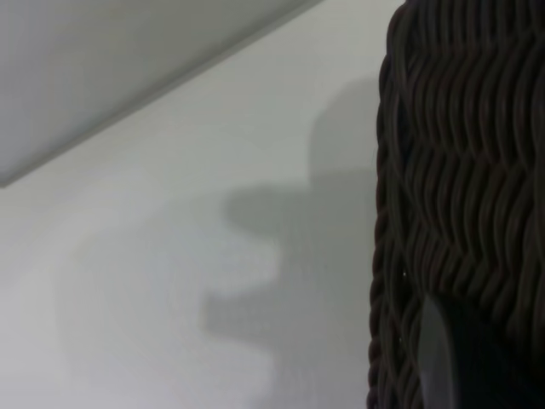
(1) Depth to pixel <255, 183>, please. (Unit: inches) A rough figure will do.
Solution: 15
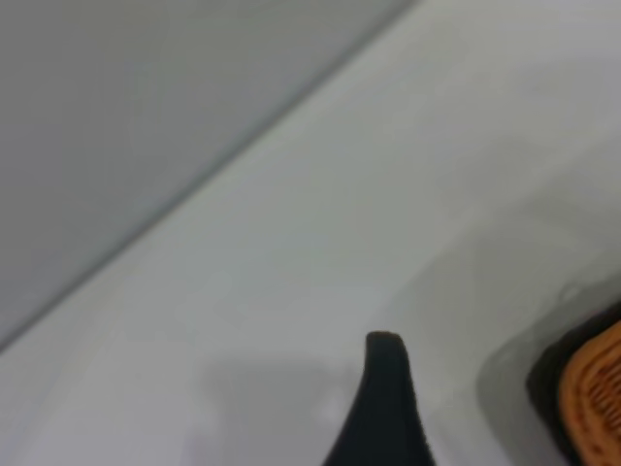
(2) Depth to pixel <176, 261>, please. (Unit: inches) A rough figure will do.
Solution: 21
